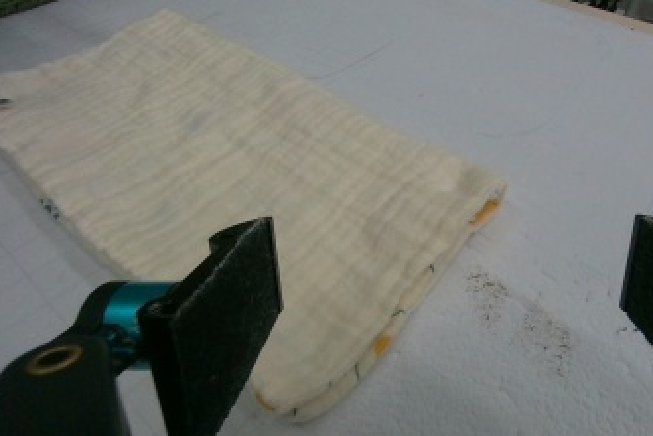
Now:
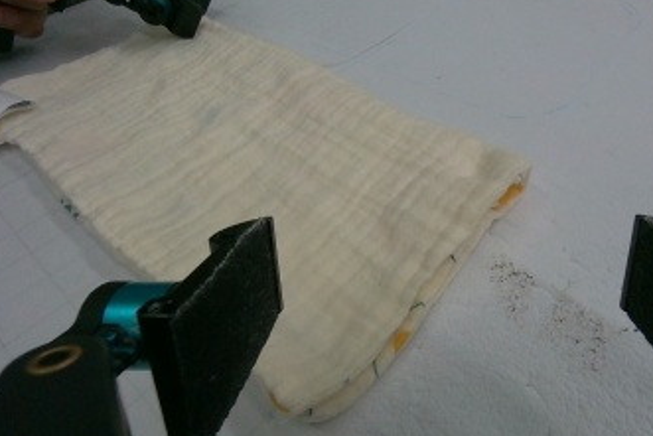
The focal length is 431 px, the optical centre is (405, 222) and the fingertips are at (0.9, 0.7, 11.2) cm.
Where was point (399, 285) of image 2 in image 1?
[381, 292]
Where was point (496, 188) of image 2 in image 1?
[474, 203]
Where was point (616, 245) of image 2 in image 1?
[583, 260]
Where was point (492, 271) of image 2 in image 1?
[468, 281]
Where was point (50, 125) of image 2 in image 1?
[29, 124]
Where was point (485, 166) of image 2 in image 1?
[464, 182]
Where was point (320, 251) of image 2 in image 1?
[305, 258]
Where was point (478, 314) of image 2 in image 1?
[454, 322]
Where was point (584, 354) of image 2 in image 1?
[552, 360]
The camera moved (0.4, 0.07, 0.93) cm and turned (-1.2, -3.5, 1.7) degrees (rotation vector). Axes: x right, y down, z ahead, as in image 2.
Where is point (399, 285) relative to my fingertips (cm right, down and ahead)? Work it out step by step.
Match in image 1: (381, 292)
Lens distortion: small
Corrected for the turn = (381, 292) rotated by (1.2, 3.5, -1.7) degrees = (409, 283)
Parallax in x = 409 − 399 = 10 px
Pixels from centre = 409 − 405 = 4 px
Depth = (focal length × move right − pixels from centre × move ahead) ÷ parallax = (431 × 0.4 − 4 × 0.93) ÷ 10 = (172.4 − 3.72) ÷ 10 = 168.68 ÷ 10 = 16.9 cm
Right of the camera = (x − centre x) × depth ÷ focal length = (399 − 405) × 16.9 ÷ 431 = -0.2 cm
Down from the camera = (y − centre y) × depth ÷ focal length = (285 − 222) × 16.9 ÷ 431 = 2.5 cm
Offset = (right, down, depth) − fingertips = (-0.2, 2.5, 16.9) − (0.9, 0.7, 11.2) = (-1.1, 1.8, 5.7) cm
Between the fingers? no
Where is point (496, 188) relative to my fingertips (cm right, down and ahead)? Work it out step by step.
Match in image 1: (474, 203)
Lens distortion: small
Corrected for the turn = (474, 203) rotated by (1.2, 3.5, -1.7) degrees = (501, 191)
Parallax in x = 501 − 496 = 5 px, too small to triangulate
Depth by eye ≈ 18.5 cm
Right of the camera = (x − centre x) × depth ÷ focal length = (496 − 405) × 18.5 ÷ 431 = 3.9 cm
Down from the camera = (y − centre y) × depth ÷ focal length = (188 − 222) × 18.5 ÷ 431 = -1.5 cm
Offset = (right, down, depth) − fingertips = (3.9, -1.5, 18.5) − (0.9, 0.7, 11.2) = (3.0, -2.2, 7.3) cm
Between the fingers? no
